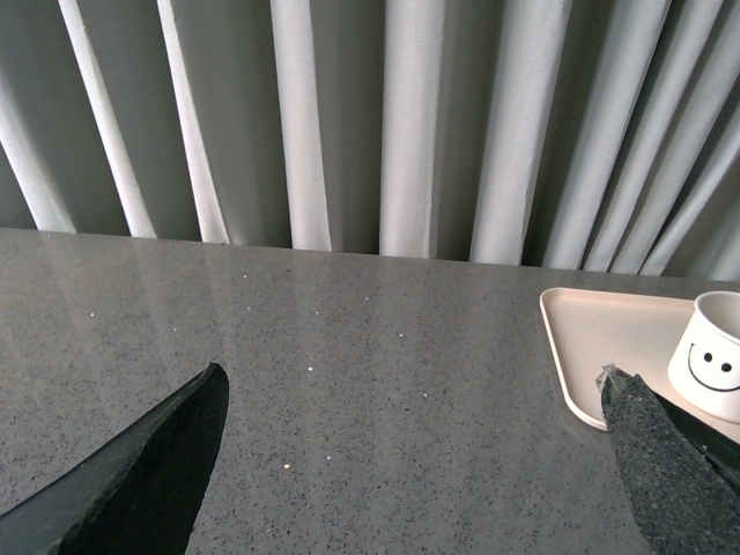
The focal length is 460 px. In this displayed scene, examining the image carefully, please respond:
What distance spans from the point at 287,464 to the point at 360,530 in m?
0.079

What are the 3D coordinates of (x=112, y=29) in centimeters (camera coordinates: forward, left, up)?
(54.1, 30.3, 30.2)

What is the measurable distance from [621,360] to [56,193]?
0.787m

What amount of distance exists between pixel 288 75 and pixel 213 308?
11.29 inches

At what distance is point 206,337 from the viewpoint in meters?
0.502

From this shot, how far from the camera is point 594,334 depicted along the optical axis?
51.7 cm

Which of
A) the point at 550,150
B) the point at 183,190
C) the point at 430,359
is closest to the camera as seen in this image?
the point at 430,359

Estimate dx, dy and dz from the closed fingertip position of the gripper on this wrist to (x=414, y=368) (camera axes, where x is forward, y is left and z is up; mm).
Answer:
(363, -37, -63)

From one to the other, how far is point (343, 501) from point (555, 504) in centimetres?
15.7

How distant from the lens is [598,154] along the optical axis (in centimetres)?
54.7

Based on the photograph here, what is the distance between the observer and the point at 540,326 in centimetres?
53.0

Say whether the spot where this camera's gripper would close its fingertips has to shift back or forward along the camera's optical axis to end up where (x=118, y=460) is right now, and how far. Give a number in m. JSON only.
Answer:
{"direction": "back", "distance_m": 0.032}

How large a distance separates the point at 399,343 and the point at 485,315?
0.389ft

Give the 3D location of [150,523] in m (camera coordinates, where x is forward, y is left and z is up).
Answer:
(0.072, 0.034, -0.038)

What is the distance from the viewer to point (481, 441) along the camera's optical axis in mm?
388

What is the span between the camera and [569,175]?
0.591m

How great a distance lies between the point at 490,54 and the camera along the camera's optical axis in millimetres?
532

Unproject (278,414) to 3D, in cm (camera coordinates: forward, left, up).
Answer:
(40.9, 8.1, -11.5)

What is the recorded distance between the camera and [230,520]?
1.063 ft

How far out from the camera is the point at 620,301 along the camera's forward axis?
22.47 inches

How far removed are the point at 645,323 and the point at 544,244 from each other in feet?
0.583

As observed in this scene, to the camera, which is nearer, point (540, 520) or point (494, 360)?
point (540, 520)

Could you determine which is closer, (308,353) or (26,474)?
(26,474)

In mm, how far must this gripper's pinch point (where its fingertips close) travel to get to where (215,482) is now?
307

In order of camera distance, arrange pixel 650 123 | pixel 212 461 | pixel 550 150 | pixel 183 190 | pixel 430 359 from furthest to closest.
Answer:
pixel 183 190
pixel 550 150
pixel 650 123
pixel 430 359
pixel 212 461

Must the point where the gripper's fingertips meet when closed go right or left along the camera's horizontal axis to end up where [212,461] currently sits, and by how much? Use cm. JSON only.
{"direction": "left", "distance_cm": 4.0}

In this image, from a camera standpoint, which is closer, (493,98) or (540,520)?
(540,520)
